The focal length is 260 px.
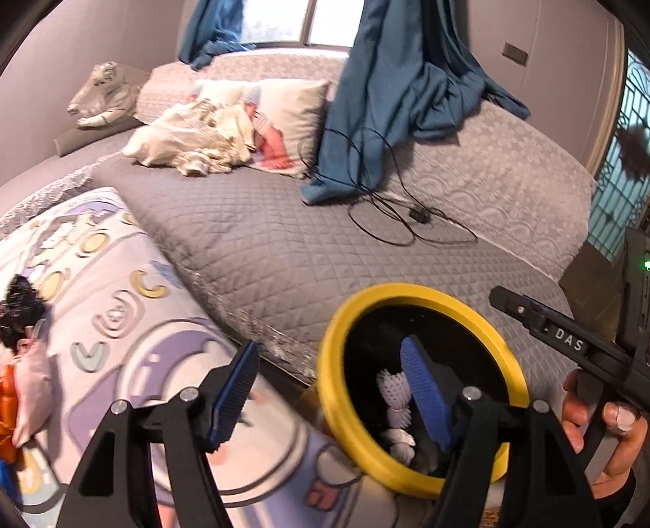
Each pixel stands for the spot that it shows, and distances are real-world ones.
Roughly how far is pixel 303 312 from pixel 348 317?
7.72 inches

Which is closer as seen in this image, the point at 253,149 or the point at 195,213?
the point at 195,213

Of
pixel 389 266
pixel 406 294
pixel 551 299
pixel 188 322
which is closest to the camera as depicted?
pixel 188 322

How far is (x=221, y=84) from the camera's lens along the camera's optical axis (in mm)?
905

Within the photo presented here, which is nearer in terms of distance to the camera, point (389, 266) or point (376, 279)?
point (376, 279)

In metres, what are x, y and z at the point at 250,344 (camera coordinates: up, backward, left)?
(-0.035, -0.108, 0.033)

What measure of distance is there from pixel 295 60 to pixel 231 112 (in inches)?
15.83

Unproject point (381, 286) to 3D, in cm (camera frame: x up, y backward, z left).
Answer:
(-2.8, -32.2, -7.2)

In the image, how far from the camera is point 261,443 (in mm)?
143

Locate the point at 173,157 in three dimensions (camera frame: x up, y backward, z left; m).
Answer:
(0.383, -0.746, 0.535)

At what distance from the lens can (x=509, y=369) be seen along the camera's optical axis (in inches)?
10.23

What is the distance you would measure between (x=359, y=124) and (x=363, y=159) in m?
0.131

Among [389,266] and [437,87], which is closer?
[389,266]

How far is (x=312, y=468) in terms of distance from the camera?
0.460 feet

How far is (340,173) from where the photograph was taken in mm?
793

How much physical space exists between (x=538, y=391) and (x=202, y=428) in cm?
55.0

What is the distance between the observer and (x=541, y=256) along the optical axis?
2.231 feet

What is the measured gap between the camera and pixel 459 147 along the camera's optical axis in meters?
0.710

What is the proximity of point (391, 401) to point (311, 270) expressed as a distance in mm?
272

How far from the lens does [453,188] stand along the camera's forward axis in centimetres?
76.6

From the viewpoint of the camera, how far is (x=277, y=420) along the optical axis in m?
0.168

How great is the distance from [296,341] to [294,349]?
1.08 inches

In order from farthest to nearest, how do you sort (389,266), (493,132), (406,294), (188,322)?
(493,132)
(389,266)
(406,294)
(188,322)
